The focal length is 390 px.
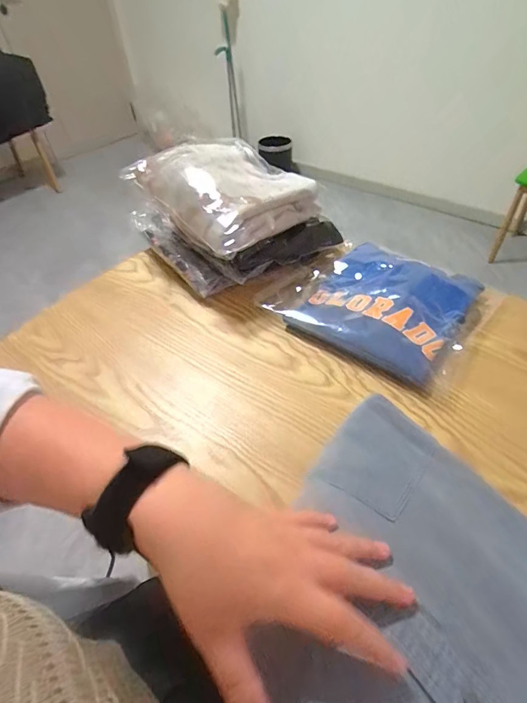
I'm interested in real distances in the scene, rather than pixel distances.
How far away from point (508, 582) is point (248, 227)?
0.478 m

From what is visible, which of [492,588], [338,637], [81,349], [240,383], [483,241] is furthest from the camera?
[483,241]

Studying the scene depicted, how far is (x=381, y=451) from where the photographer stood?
324 millimetres

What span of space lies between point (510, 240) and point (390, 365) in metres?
2.138

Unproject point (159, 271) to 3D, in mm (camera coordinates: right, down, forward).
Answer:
(-181, -140, 671)

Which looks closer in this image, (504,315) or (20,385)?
(20,385)

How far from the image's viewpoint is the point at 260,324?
1.880 ft

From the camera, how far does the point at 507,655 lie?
0.238 m

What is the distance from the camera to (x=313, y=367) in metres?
0.508

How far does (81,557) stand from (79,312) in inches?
14.63

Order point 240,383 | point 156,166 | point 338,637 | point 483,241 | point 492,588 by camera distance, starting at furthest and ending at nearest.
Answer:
point 483,241, point 156,166, point 240,383, point 492,588, point 338,637

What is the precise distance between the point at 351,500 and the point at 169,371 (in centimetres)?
30.5

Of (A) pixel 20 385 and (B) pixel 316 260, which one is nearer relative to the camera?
(A) pixel 20 385

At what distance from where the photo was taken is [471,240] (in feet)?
7.362

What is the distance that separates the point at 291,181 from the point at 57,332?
0.435 metres

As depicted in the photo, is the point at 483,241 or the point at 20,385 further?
the point at 483,241

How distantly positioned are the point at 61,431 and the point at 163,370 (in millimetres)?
267

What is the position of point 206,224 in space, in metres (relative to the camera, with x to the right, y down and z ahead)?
(-0.084, -0.186, 0.563)

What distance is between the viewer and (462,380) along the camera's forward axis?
18.75 inches

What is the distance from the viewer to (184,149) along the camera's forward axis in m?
0.627

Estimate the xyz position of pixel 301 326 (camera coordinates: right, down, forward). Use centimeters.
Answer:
(5.3, -3.5, 54.2)

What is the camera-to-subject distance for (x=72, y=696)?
20.4 cm

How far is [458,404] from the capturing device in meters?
0.457
